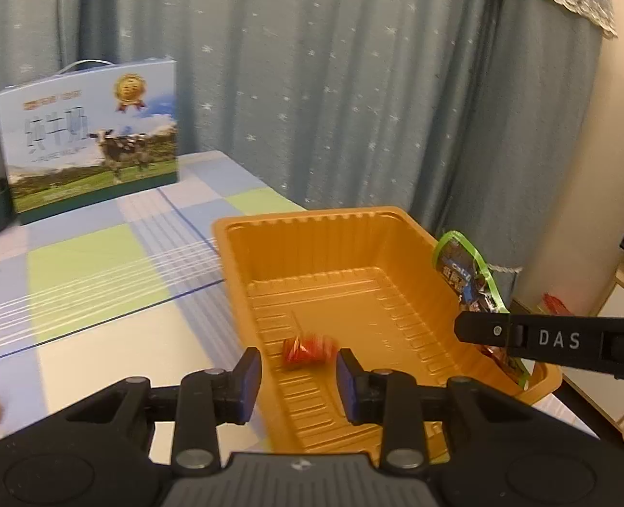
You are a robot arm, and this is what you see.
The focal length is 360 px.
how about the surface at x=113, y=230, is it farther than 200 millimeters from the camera Yes.
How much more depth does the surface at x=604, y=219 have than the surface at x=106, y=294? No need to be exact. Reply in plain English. About 735 millimeters.
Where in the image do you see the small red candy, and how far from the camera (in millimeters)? x=306, y=349, 283 millimeters
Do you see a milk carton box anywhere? Yes.
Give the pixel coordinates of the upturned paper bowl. I can't tell, because I don't see any upturned paper bowl.
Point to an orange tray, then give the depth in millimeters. x=309, y=224, 369 millimeters
